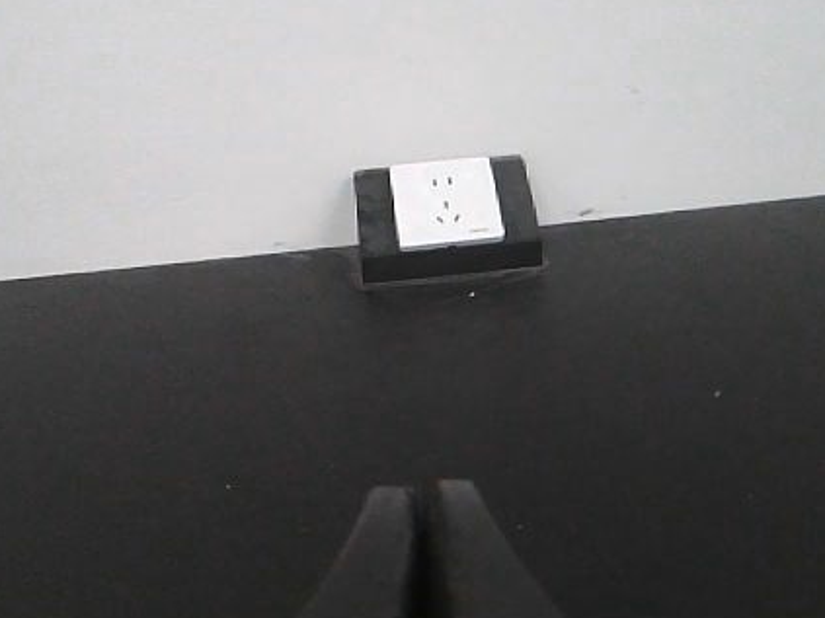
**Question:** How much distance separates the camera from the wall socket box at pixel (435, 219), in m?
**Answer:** Approximately 0.770 metres.

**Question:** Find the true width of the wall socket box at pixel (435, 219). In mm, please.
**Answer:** Approximately 143 millimetres.

